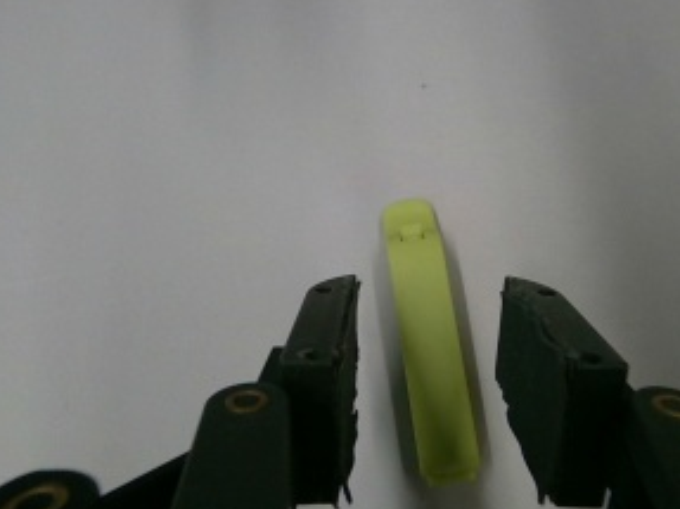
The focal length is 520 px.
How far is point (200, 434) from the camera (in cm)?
6.1
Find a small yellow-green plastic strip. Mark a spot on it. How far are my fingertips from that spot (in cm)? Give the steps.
Where the fingertips would meet: at (419, 309), depth ≈ 11.2 cm
Small yellow-green plastic strip: at (427, 351), depth ≈ 11.6 cm
Forward = object depth − fingertip depth = 11.6 − 11.2 = 0.4 cm
Right of the fingertips ≈ 0.2 cm
Down from the fingertips ≈ 1.0 cm
Total distance = √(forward² + right² + down²) = √(0.4² + 0.2² + 1.0²) = 1.1 cm
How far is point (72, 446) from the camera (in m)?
0.124
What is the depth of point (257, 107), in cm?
14.4
